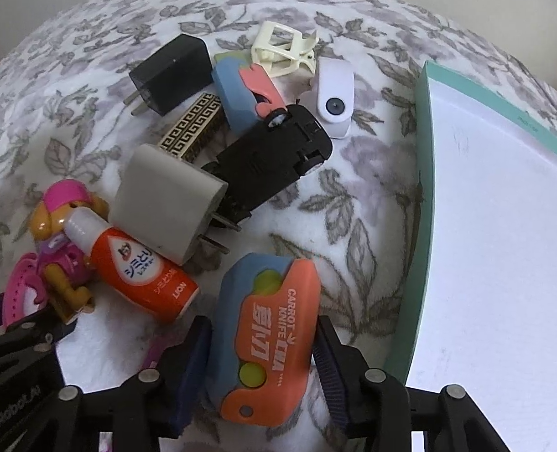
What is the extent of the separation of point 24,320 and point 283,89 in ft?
0.686

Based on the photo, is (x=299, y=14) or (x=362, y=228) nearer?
(x=362, y=228)

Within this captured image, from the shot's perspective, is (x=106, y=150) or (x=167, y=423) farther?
(x=106, y=150)

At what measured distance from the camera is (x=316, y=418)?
0.105 m

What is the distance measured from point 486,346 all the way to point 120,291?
0.624ft

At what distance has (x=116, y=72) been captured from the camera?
0.685 feet

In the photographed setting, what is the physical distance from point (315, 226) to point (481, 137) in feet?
0.531

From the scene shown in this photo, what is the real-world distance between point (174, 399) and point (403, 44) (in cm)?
32.7

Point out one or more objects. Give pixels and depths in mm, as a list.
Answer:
- white charger [165,196]: 107 mm
- black toy car [275,155]: 127 mm
- black charger [171,74]: 156 mm
- blue-and-orange carrot knife toy [264,338]: 97 mm
- white cap [87,228]: 108 mm
- patterned hair clip [191,128]: 153 mm

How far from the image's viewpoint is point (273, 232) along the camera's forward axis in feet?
0.465

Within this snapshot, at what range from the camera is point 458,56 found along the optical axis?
0.228 m

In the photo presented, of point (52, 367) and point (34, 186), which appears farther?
point (34, 186)

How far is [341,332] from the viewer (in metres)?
0.122

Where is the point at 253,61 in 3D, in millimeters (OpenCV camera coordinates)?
(-16, -119, 177)

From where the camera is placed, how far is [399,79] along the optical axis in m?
0.197

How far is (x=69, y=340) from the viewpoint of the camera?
11.5 cm

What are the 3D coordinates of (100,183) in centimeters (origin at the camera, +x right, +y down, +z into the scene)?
(-11.5, -3.0, 15.5)

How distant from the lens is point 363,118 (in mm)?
176
